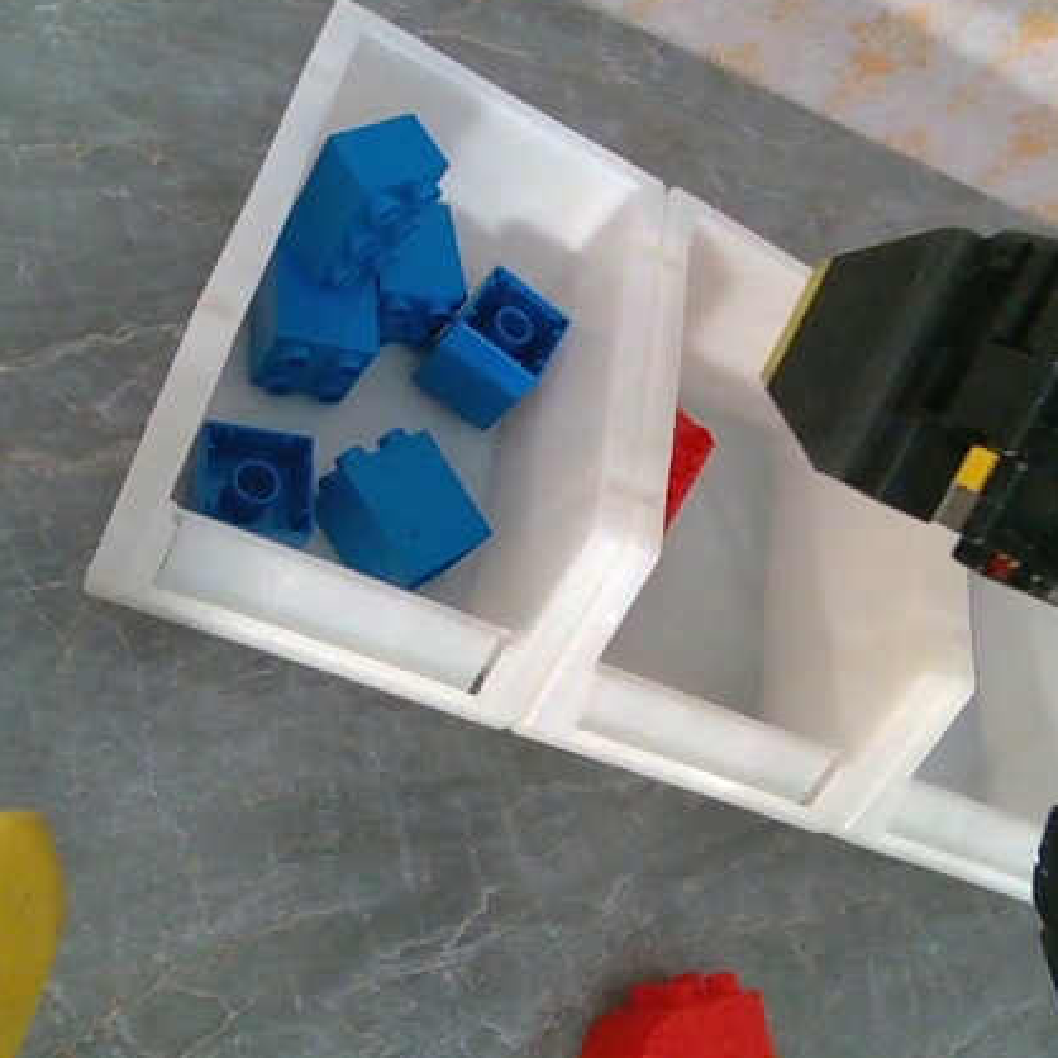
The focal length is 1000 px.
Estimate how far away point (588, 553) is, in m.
0.263
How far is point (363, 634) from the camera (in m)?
0.262
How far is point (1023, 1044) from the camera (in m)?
0.367
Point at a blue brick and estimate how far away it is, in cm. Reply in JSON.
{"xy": [370, 186], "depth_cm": 26.6}
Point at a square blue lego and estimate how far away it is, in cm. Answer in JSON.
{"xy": [398, 515], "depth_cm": 28.5}
